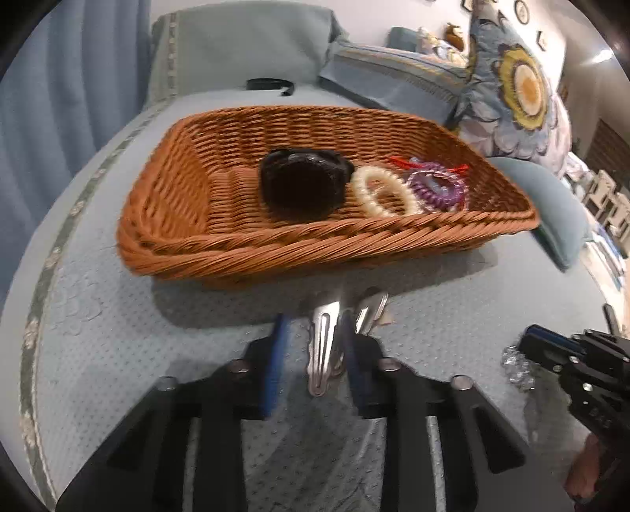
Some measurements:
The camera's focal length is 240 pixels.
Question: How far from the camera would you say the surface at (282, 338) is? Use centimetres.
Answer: Approximately 10.2cm.

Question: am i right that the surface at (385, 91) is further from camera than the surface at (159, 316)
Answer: yep

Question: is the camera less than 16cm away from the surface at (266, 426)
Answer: yep

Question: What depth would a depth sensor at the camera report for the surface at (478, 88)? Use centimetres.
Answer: Maybe 27.3cm.

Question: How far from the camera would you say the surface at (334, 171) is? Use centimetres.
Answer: Approximately 13.6cm.

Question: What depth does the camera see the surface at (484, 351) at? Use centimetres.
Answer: I'd estimate 12.3cm.

